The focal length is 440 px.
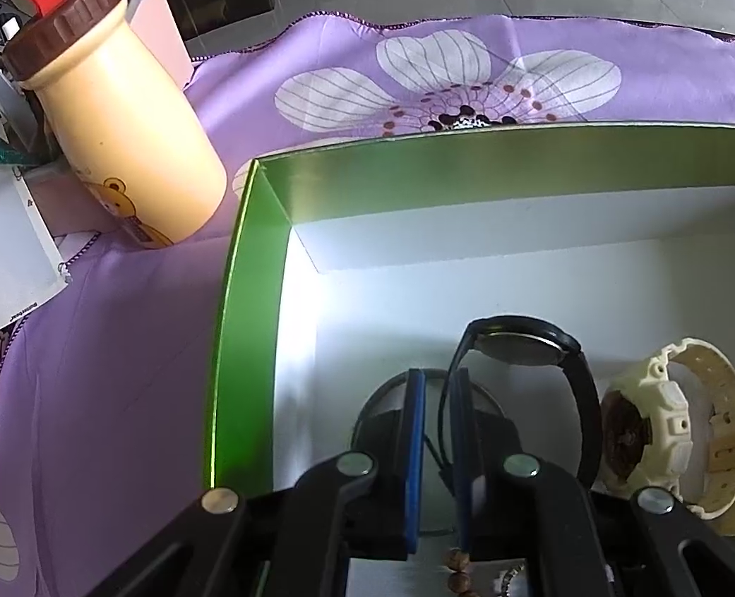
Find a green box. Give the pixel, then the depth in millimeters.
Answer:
[546, 148], 121 millimeters

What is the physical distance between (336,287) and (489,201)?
0.074 m

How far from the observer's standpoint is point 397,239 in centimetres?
16.6

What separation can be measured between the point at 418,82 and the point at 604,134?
161 millimetres

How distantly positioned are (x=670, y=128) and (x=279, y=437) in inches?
6.31

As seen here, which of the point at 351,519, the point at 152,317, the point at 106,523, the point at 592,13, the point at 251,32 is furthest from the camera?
the point at 251,32

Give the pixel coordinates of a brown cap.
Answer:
[72,25]

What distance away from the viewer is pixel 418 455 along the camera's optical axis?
0.088m

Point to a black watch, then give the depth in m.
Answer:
(525, 349), 0.137 m

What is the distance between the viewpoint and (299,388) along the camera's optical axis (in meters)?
0.153

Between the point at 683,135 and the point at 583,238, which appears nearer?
the point at 683,135

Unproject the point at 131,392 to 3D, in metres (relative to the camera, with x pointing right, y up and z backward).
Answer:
(-0.114, -0.046, -0.182)

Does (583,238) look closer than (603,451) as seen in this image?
No

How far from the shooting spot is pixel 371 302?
0.586 ft

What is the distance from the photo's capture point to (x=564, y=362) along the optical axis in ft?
0.433

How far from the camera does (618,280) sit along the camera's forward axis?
0.526 ft

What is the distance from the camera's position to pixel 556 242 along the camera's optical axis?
16.7 cm

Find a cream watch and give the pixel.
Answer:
(667, 423)

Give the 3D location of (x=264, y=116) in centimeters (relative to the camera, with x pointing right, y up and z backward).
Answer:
(-6.9, 11.4, -25.5)

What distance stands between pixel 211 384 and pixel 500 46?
0.275 metres

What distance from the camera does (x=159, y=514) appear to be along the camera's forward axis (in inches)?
6.09
